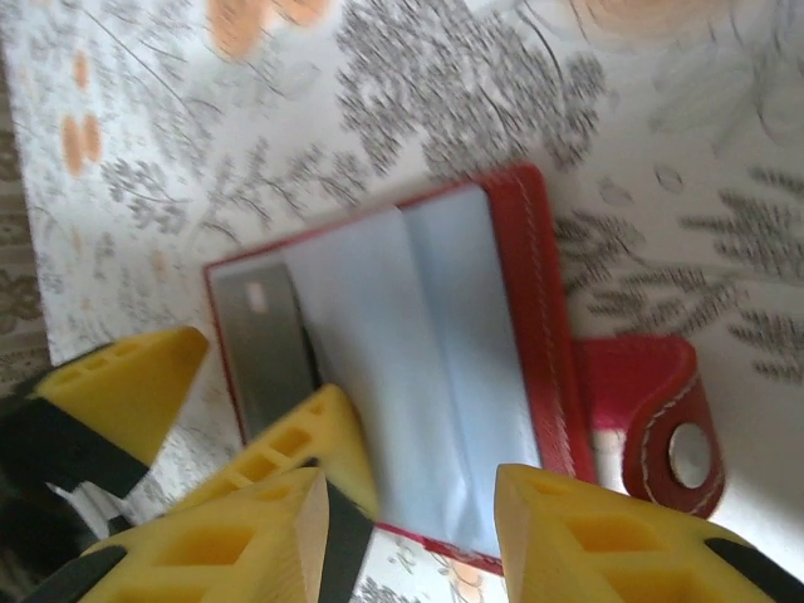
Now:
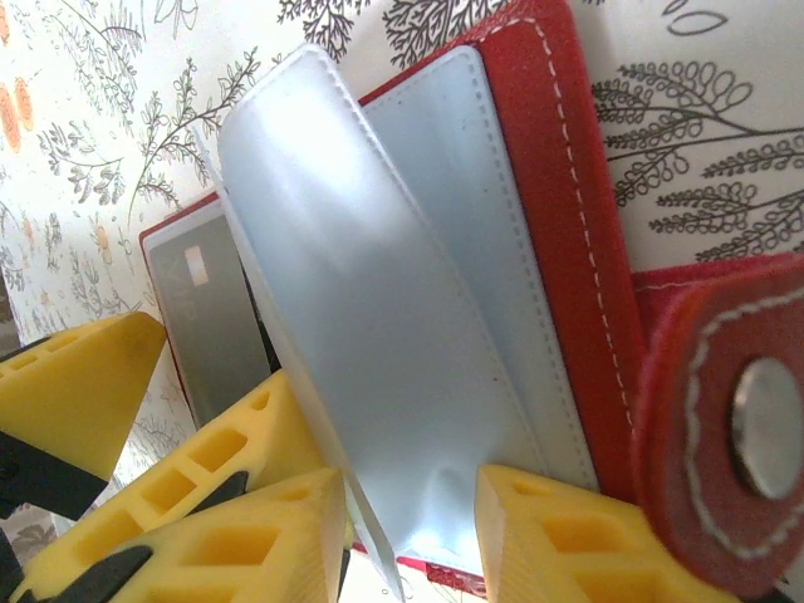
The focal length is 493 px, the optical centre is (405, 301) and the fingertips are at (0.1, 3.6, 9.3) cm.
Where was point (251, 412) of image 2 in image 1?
[312, 416]
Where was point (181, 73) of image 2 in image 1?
[254, 146]
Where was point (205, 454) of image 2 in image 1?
[280, 444]
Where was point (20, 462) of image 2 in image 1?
[85, 446]
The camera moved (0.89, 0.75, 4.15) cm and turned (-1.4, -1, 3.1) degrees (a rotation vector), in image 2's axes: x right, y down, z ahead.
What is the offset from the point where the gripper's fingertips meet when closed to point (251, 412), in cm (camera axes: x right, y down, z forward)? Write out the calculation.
In image 1: (312, 416)
Lens distortion: small
Without the rotation = (312, 416) rotated by (1.4, 1, -3.1) degrees = (327, 408)
Disparity in x = 327 - 251 = 76 px
Pixels from centre = 327 - 405 = -78 px
Depth = (focal length * move right - pixels from centre * move ahead) / disparity = (493 * 0.89 - (-78) * 4.15) / 76 = (438.77 - (-323.7)) / 76 = 762.47 / 76 = 10.0 cm
Right of the camera = (x - centre x) * depth / focal length = (251 - 405) * 10.0 / 493 = -3.1 cm
Down from the camera = (y - centre y) * depth / focal length = (412 - 301) * 10.0 / 493 = 2.3 cm
From the fingertips = (right, down, depth) - fingertips = (-3.1, 2.3, 10.0) - (0.1, 3.6, 9.3) = (-3.2, -1.3, 0.7) cm
Between the fingers? maybe
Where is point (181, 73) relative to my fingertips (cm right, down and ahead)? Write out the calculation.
In image 1: (254, 146)
Lens distortion: small
Without the rotation = (254, 146) rotated by (1.4, 1, -3.1) degrees = (254, 142)
Disparity in x = 254 - 181 = 73 px
Pixels from centre = 254 - 405 = -151 px
Depth = (focal length * move right - pixels from centre * move ahead) / disparity = (493 * 0.89 - (-151) * 4.15) / 73 = (438.77 - (-626.65)) / 73 = 1065.42 / 73 = 14.6 cm
Right of the camera ~ -6.8 cm
Down from the camera ~ -6.9 cm
From the fingertips = (right, down, depth) - fingertips = (-6.8, -6.9, 14.6) - (0.1, 3.6, 9.3) = (-6.9, -10.5, 5.3) cm
Between the fingers? no
